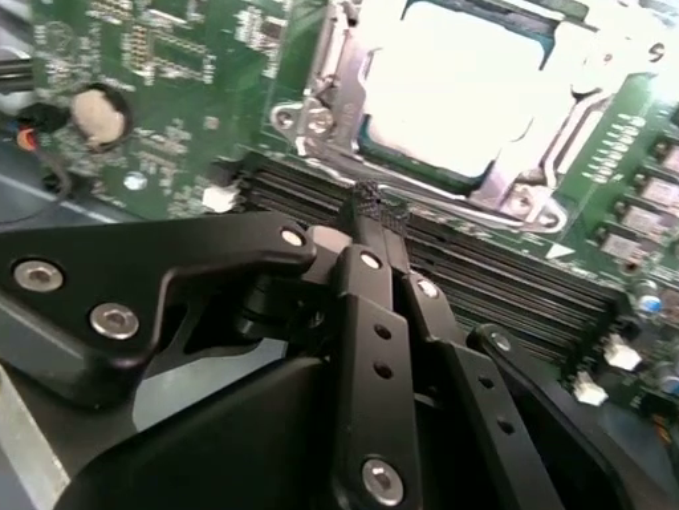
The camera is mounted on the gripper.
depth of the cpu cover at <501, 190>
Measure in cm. It's roughly 16.7 centimetres from the lens.
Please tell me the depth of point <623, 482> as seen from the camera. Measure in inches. Roughly 3.4 inches.
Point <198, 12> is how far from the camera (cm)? Estimated at 16.5 centimetres.
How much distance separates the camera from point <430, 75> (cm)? Somewhere near 15.1 centimetres.
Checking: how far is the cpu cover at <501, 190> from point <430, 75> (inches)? Looks like 1.7 inches.
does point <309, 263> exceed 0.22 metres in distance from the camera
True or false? false
